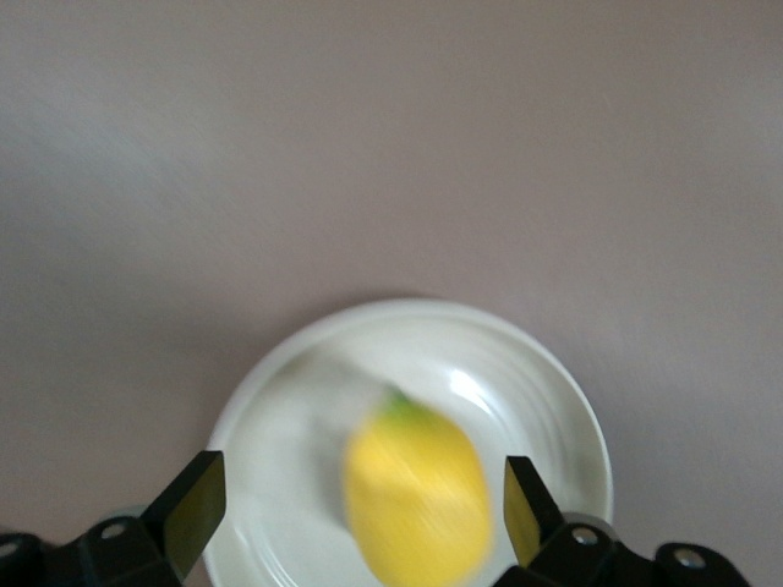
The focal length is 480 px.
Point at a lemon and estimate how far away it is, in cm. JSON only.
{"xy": [417, 495], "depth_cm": 17.7}
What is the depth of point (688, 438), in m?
0.258
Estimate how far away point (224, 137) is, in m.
0.226
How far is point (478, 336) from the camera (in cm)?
22.7
